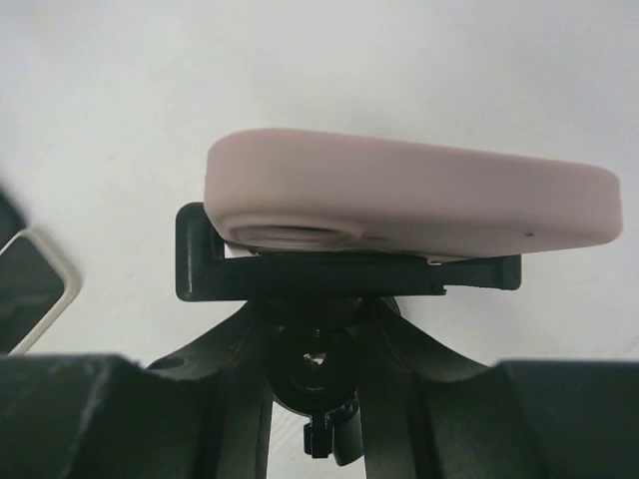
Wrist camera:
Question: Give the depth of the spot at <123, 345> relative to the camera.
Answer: 318 millimeters

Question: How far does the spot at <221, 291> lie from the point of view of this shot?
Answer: 103 millimeters

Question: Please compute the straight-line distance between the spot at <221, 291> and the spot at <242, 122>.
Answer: 242 millimeters

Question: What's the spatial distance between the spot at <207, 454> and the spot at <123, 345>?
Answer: 297 millimeters

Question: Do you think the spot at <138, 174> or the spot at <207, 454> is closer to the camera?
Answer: the spot at <207, 454>

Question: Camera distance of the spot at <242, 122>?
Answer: 315 millimeters

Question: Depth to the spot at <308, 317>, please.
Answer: 111 millimeters

